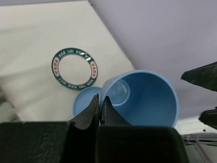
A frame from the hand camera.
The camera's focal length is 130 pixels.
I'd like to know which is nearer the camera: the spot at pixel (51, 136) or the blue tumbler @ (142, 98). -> The spot at pixel (51, 136)
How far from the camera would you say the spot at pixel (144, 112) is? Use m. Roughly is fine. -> 0.19 meters
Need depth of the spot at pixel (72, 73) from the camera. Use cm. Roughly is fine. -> 57 centimeters
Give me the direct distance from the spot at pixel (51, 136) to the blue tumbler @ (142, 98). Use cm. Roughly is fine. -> 18 centimeters
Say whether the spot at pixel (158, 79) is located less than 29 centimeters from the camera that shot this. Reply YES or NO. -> YES
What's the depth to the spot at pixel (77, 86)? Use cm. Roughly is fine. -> 56 centimeters
